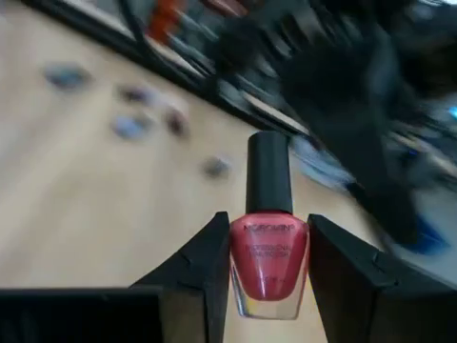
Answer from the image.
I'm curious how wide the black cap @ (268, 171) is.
The span of the black cap @ (268, 171) from edge to edge is 15 mm.
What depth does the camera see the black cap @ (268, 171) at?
The camera is separated from the black cap @ (268, 171) by 106 mm.
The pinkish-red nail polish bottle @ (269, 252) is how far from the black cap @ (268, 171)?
Going straight from the black cap @ (268, 171) to the pinkish-red nail polish bottle @ (269, 252) covers 29 mm.
